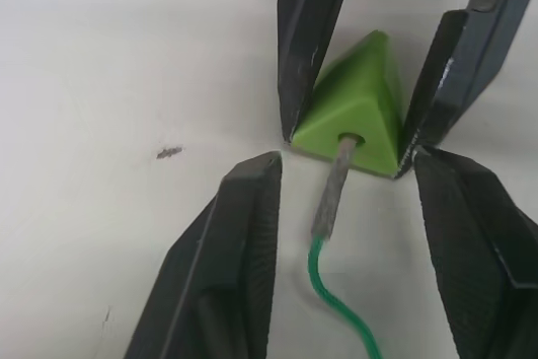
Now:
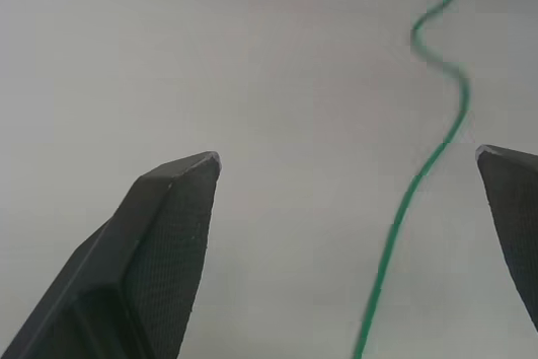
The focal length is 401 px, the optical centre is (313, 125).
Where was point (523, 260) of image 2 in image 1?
on the gripper
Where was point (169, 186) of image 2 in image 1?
on the gripper
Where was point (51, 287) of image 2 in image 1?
on the gripper
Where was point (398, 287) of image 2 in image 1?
out of view
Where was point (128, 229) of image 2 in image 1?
on the gripper
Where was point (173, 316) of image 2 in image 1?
on the gripper
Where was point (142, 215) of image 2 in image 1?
on the gripper
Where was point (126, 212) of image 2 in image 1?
on the gripper
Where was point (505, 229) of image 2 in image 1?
on the gripper
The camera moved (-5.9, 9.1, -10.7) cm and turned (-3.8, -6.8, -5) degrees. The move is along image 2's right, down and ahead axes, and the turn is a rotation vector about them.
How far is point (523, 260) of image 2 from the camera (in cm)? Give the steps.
Match in image 1: it moves with the camera, so can't triangulate
Depth by eye: about 7.8 cm
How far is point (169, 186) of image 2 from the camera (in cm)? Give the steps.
Match in image 1: it moves with the camera, so can't triangulate
Depth by eye: about 7.2 cm
